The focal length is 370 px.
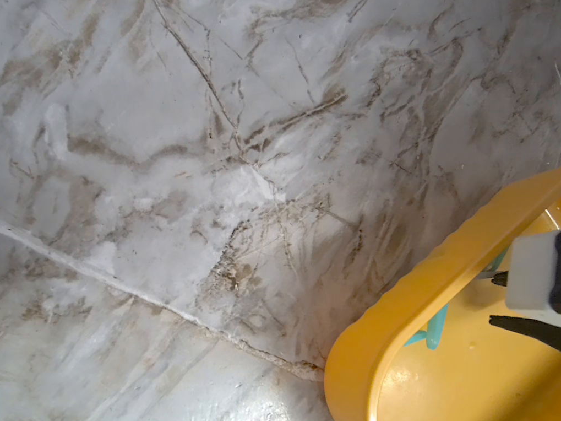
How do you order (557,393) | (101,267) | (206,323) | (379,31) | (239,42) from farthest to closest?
1. (557,393)
2. (379,31)
3. (239,42)
4. (206,323)
5. (101,267)

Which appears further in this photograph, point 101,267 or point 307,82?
point 307,82

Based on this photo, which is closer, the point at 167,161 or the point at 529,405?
the point at 167,161

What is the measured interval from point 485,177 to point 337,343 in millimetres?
164

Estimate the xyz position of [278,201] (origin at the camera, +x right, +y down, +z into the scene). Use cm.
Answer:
(-0.4, -0.4, 24.7)

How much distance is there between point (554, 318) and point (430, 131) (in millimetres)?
161

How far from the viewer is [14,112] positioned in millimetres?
189

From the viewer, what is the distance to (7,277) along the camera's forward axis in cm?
17.6

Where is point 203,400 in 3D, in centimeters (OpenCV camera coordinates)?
(-4.6, 10.9, 21.1)

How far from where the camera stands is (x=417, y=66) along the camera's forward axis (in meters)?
0.301

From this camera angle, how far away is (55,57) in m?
0.202

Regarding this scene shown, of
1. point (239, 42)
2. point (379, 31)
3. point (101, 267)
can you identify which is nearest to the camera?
point (101, 267)

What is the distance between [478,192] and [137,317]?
0.254 m

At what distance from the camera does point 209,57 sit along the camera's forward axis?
0.240 m

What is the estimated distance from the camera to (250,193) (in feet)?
0.787

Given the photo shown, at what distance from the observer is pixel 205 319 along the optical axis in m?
0.218

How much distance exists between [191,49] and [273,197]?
0.324 feet

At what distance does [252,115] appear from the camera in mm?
247

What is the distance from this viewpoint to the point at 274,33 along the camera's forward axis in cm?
26.0

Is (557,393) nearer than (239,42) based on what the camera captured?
No

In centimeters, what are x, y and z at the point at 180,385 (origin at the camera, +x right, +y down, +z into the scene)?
(-6.0, 9.9, 20.7)

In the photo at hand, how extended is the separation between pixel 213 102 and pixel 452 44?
180 mm

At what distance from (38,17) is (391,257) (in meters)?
0.260
